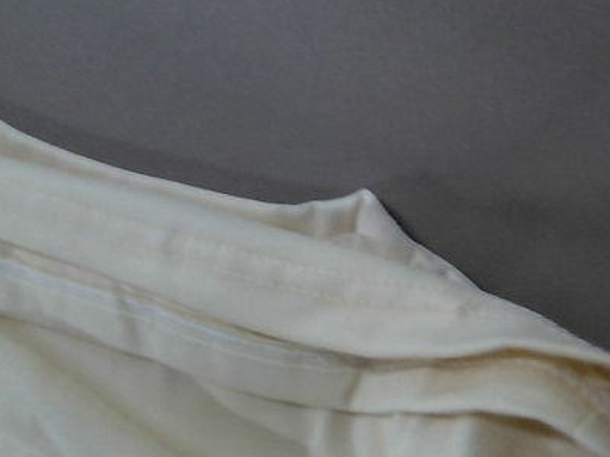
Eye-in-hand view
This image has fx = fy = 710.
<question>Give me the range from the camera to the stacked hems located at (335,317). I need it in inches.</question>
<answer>8.3 inches</answer>
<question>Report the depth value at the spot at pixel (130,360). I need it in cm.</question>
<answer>24.2 centimeters</answer>
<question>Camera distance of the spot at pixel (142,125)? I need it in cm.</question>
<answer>23.5 centimeters</answer>
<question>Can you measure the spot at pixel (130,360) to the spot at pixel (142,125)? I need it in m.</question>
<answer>0.078 meters</answer>
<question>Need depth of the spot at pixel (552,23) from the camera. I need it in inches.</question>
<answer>7.4 inches</answer>
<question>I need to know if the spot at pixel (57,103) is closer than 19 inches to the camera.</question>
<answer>yes</answer>
